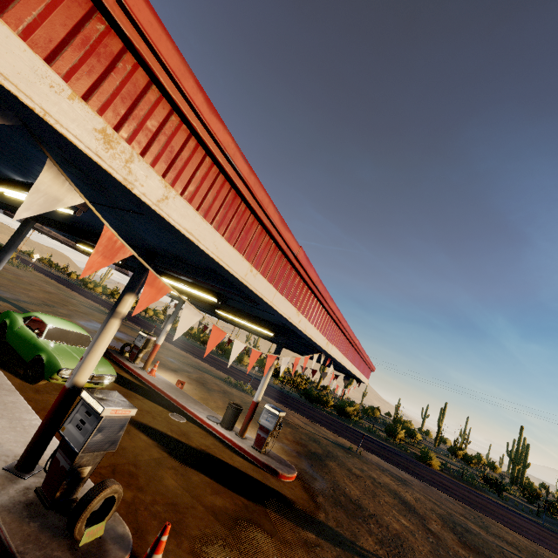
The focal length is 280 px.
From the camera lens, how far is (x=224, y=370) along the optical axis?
83.9 ft

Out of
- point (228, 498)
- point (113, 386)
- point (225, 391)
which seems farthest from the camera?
point (225, 391)

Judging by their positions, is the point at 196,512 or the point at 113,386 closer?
the point at 196,512

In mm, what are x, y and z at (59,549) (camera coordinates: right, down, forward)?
(-2797, 3453, 3559)

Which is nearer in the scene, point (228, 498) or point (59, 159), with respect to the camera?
point (59, 159)

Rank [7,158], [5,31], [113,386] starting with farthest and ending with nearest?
[113,386], [7,158], [5,31]

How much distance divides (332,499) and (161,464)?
6.09m

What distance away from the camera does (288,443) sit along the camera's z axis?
42.8ft

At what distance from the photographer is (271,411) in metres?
10.4

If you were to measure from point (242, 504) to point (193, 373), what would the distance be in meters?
13.0

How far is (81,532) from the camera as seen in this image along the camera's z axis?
368cm

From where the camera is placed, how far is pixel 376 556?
7.10m

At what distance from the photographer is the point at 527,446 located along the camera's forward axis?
36750 mm

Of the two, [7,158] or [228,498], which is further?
[228,498]

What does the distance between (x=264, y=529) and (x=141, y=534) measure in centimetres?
288

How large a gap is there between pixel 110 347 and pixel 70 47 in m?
18.1

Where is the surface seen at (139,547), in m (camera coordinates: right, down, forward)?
(-2.18, 4.19, 4.34)

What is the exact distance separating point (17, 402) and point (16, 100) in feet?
25.6

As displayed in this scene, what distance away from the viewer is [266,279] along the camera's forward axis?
316 centimetres

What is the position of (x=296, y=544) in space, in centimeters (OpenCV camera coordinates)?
(40, 597, 628)

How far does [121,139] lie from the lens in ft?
5.02

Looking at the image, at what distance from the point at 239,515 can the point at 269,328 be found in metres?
4.34

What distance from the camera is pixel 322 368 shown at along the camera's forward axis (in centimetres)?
6347
